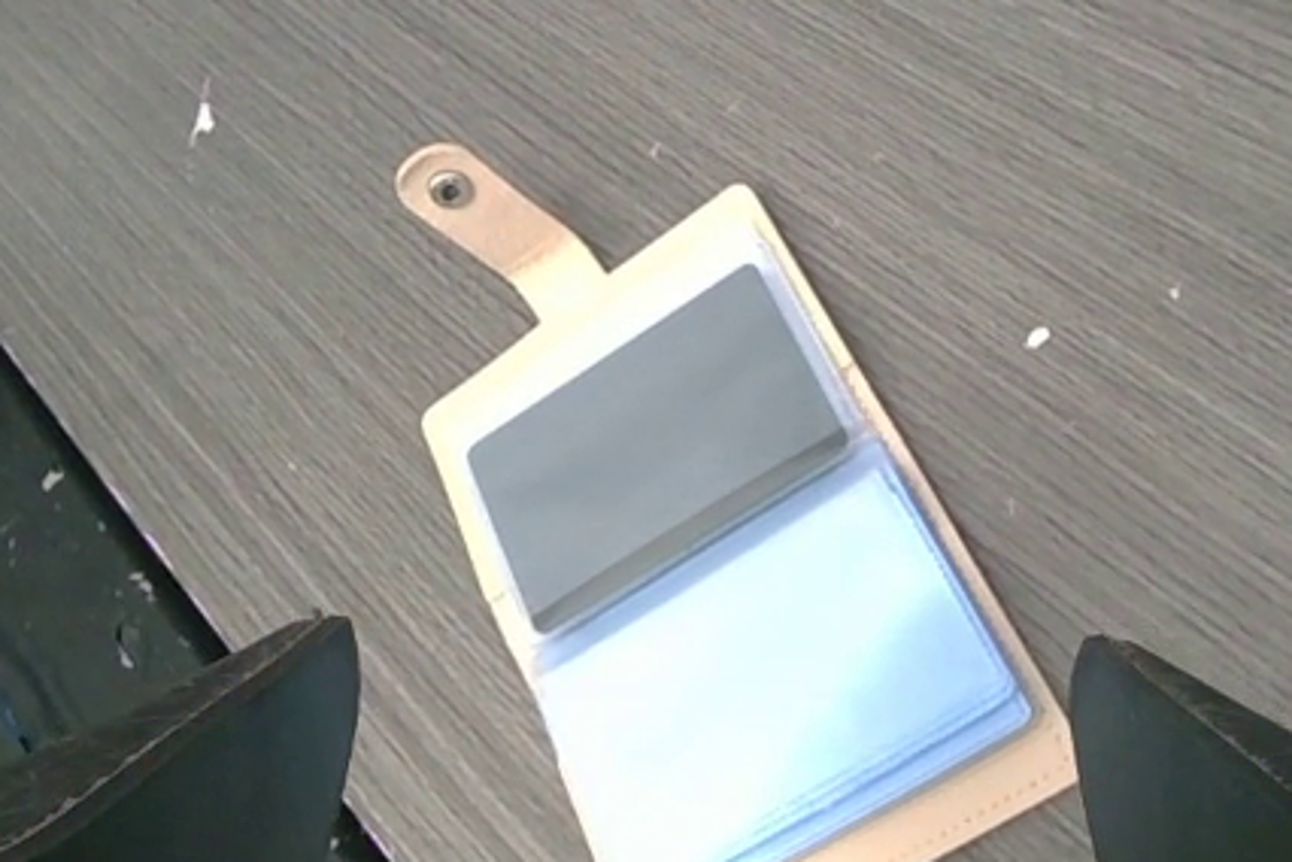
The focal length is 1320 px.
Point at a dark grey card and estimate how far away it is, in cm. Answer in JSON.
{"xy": [659, 447], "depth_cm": 30.1}
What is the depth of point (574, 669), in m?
0.294
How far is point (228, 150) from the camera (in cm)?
40.1
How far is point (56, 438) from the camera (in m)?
0.404
